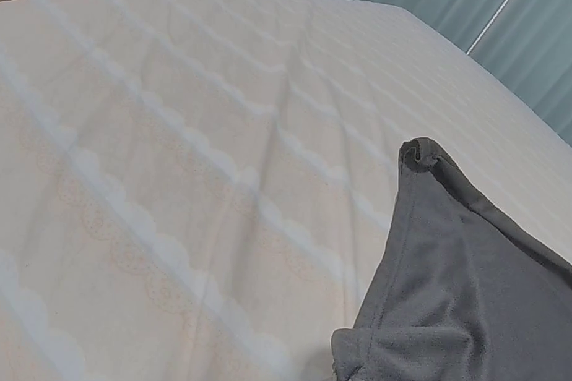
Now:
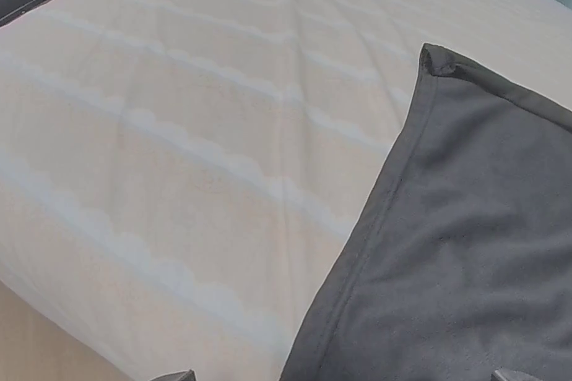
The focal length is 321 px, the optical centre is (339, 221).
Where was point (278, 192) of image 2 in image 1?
[198, 291]
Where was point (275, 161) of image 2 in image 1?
[206, 252]
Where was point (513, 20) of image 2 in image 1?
[499, 138]
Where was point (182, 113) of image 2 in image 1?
[128, 169]
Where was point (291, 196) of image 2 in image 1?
[211, 298]
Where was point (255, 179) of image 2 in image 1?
[179, 269]
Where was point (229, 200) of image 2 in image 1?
[144, 286]
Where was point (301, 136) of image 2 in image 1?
[243, 231]
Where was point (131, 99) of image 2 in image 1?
[84, 136]
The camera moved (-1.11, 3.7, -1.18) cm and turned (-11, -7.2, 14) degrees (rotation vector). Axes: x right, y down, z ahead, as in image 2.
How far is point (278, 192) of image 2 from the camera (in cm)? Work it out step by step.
Match in image 1: (198, 291)
Lens distortion: too large to triangulate
Depth ≈ 18.7 cm
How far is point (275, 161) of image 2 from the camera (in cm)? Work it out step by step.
Match in image 1: (206, 252)
Lens distortion: too large to triangulate
Depth ≈ 19.9 cm
